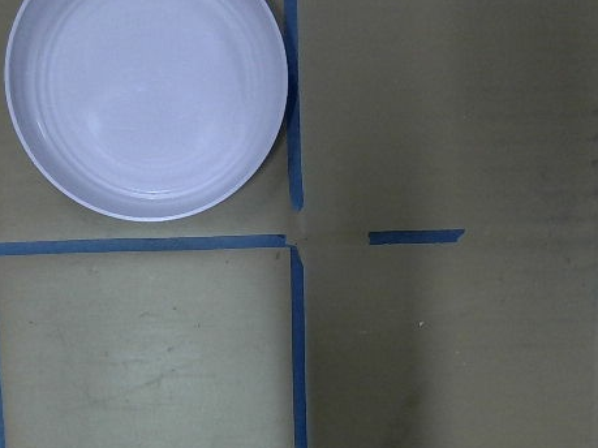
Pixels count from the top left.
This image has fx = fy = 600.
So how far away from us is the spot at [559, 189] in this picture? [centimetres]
I'd say 46.9 centimetres.
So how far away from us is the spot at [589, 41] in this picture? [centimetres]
I'd say 46.3 centimetres.
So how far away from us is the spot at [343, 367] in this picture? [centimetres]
I'd say 47.3 centimetres.
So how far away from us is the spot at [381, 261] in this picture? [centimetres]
I'd say 46.9 centimetres.
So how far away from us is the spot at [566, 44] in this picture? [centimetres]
I'd say 46.3 centimetres.
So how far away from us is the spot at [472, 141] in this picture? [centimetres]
I'd say 46.5 centimetres.
